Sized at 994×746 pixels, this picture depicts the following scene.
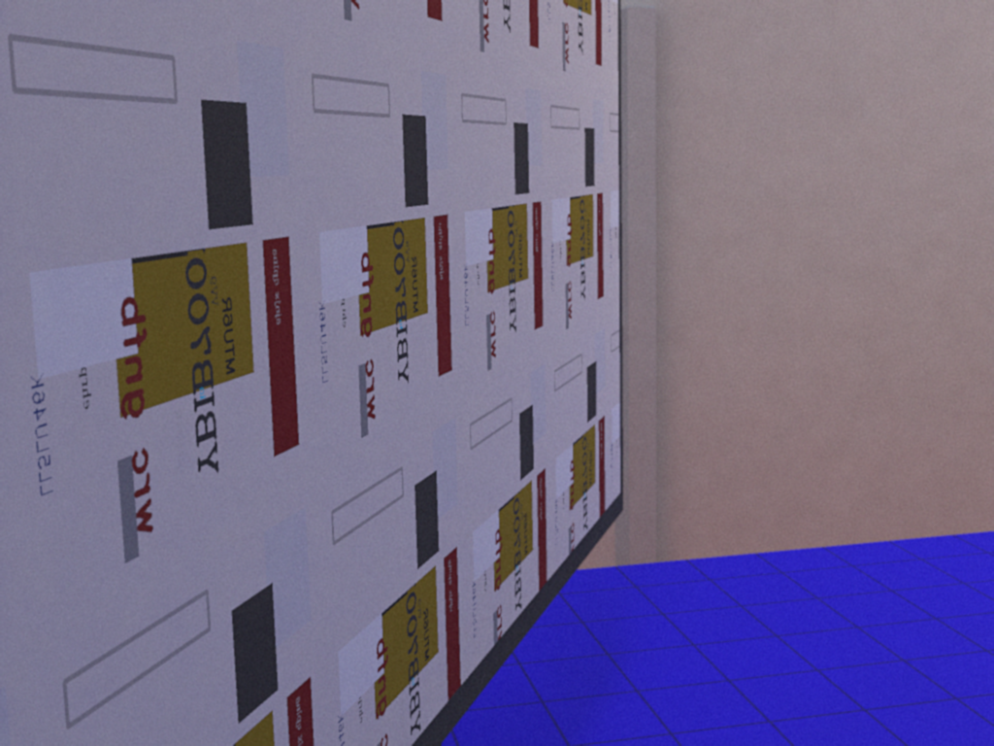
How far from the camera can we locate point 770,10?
8.323ft

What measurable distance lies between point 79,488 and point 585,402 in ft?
1.106

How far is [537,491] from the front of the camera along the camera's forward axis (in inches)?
17.76

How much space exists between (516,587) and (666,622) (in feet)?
0.967

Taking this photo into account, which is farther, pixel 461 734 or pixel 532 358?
pixel 461 734

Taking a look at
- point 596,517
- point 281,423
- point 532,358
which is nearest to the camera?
point 281,423

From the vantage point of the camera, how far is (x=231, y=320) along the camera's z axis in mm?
240

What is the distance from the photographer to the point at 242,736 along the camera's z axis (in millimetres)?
249

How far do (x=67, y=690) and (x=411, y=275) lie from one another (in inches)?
6.25

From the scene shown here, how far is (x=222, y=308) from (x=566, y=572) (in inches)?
11.32

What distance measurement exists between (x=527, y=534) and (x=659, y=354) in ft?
7.725

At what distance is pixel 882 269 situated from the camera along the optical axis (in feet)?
8.250

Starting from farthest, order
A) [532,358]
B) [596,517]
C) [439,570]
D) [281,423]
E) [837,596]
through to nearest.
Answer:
[837,596]
[596,517]
[532,358]
[439,570]
[281,423]

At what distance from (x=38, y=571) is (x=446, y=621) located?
18.7cm

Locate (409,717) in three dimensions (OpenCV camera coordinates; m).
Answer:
(-0.024, 0.093, 0.337)

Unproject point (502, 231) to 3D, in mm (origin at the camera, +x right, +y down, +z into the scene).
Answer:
(2, -45, 402)

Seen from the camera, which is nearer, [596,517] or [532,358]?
[532,358]

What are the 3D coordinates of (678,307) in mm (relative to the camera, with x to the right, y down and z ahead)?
(395, -143, 2730)

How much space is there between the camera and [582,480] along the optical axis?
517 mm

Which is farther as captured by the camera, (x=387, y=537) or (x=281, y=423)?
(x=387, y=537)

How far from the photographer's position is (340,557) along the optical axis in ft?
0.955

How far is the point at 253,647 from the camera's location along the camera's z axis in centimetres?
25.3

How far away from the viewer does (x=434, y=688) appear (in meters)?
0.355
